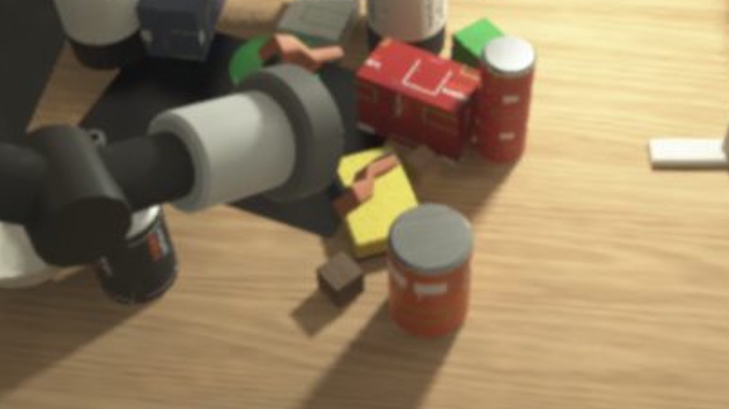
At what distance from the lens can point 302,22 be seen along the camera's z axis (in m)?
1.195

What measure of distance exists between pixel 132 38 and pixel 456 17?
1.190ft

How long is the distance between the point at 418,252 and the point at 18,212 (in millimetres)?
413

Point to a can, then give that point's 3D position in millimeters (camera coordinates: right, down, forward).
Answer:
(429, 270), at (54, 55, 891)

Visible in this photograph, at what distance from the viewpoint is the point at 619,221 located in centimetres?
104.9

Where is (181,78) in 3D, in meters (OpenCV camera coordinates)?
(-0.199, -0.137, 1.187)

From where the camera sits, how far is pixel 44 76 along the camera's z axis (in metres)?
2.298

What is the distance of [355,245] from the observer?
1010mm

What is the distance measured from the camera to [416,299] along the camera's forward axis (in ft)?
3.036

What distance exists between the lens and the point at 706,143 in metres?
1.090

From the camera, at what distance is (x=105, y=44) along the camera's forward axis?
116.7 centimetres

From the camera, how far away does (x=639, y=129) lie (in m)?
1.121

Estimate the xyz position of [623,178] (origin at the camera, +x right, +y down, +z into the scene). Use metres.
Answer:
(0.261, -0.026, 1.082)
